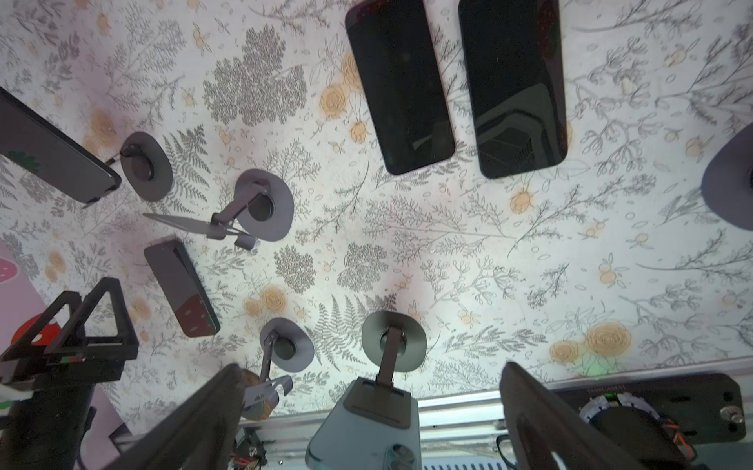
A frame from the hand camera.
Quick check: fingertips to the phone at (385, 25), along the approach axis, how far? 225 millimeters.
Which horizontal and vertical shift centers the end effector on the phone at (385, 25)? 10 millimeters to the right, then 136 millimeters up.
